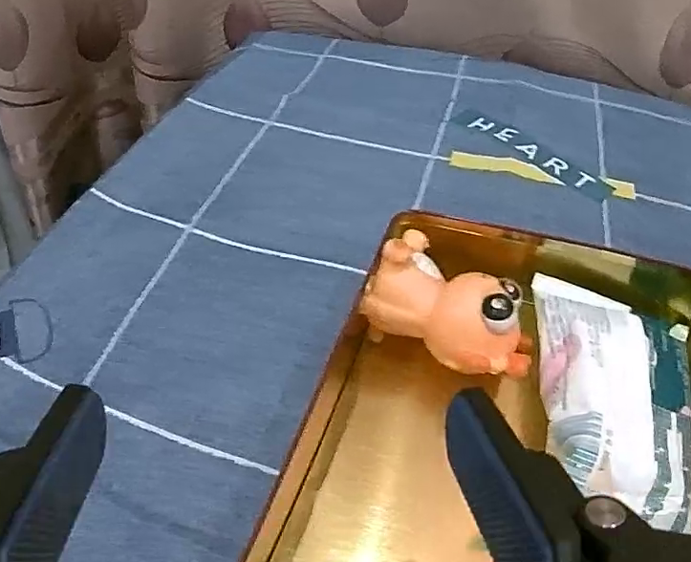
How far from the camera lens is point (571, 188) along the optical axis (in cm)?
37.7

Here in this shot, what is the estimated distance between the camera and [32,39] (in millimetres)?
501

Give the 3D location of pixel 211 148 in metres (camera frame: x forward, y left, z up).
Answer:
(0.396, 0.093, 0.093)

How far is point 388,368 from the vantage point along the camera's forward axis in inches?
10.53

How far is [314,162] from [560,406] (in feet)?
0.790

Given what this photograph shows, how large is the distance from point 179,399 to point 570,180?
29.1cm

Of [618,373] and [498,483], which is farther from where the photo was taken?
[618,373]

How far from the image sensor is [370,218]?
0.357m

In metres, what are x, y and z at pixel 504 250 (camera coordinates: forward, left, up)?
(0.279, -0.078, 0.014)

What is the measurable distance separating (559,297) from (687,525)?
12.3cm

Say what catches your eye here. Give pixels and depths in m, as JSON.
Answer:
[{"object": "flat printed packet", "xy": [617, 394], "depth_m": 0.218}, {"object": "blue checked cloth", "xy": [266, 166], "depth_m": 0.386}, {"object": "orange squishy toy", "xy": [451, 324], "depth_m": 0.244}]

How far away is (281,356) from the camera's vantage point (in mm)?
284

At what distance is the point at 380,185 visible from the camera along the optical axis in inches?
14.89

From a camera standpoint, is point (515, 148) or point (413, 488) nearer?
point (413, 488)

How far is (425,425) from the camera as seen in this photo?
9.82 inches

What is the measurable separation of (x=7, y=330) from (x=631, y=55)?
532mm

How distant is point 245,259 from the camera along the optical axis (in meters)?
0.328

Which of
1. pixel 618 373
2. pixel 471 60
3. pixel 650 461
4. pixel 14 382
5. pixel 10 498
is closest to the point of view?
pixel 10 498
